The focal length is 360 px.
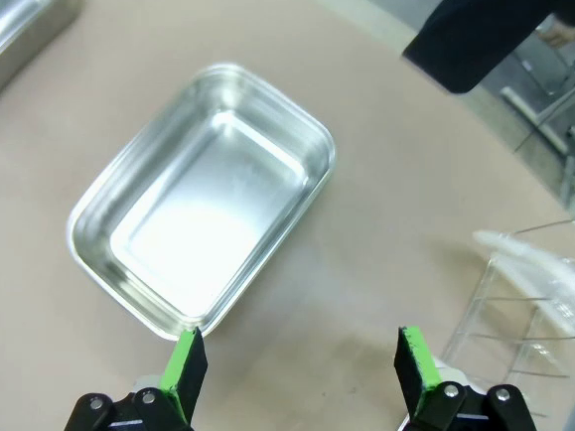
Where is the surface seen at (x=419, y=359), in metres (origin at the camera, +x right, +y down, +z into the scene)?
(0.044, 0.048, 0.108)

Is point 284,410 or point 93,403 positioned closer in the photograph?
point 93,403

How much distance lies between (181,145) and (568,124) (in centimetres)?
206.1

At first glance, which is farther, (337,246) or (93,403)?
(337,246)

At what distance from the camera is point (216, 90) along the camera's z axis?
280 mm

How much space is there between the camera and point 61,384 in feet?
0.79

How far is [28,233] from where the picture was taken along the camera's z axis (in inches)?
10.41

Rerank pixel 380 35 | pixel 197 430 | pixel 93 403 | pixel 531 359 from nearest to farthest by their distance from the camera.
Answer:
pixel 93 403
pixel 197 430
pixel 531 359
pixel 380 35

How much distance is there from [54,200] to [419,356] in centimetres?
30.6

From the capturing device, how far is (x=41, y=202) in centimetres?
27.2

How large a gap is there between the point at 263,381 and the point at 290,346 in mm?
36

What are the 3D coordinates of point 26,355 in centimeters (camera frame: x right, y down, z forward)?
(-22.9, 12.1, 24.1)

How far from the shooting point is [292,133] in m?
0.29

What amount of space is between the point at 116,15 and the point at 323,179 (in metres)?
0.29

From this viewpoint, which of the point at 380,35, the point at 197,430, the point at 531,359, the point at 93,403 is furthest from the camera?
the point at 380,35

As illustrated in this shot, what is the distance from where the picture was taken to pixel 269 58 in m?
0.33

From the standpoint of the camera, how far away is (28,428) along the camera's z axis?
0.736 ft

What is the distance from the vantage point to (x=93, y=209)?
247 millimetres

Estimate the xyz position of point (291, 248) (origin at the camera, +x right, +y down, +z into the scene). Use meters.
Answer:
(0.003, 0.027, 0.292)

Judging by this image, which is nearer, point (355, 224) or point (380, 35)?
point (355, 224)

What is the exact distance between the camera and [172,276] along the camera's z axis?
27.3 centimetres

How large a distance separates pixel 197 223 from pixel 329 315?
130mm

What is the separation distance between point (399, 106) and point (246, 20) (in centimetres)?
18.0
